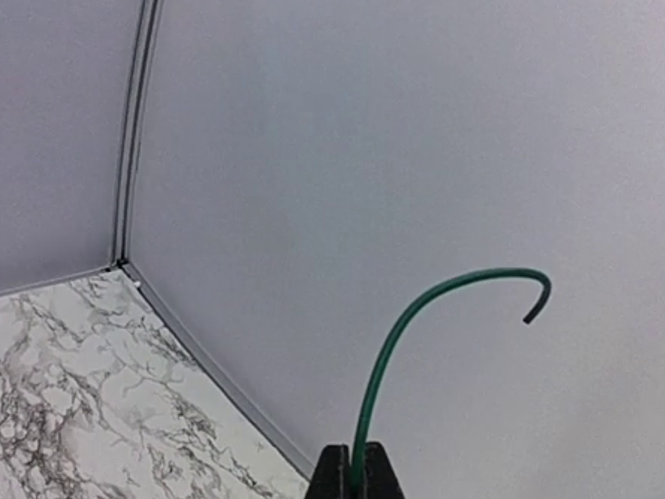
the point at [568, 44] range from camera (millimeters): 380
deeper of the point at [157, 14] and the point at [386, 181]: point at [157, 14]
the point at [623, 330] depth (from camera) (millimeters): 399
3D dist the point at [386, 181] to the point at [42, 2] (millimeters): 615
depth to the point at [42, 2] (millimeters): 660
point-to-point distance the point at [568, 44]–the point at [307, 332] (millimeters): 472
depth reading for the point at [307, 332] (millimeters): 679
